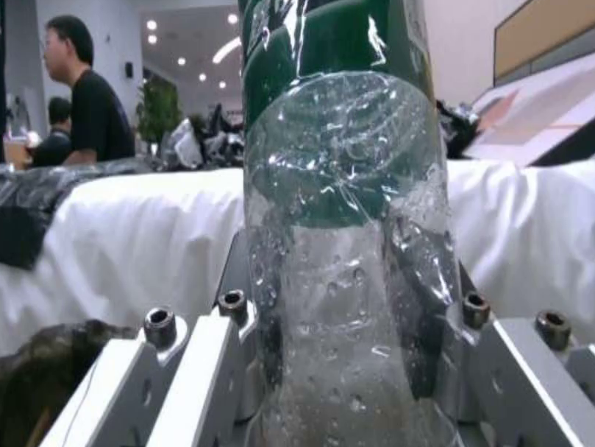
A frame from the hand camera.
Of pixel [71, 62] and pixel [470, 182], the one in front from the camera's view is pixel [470, 182].
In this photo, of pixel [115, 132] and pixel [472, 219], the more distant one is pixel [115, 132].
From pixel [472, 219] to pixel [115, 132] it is 1658 mm.
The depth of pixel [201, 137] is 1022 mm.
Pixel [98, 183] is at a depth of 490 mm.
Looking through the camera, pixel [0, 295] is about 454 mm away.
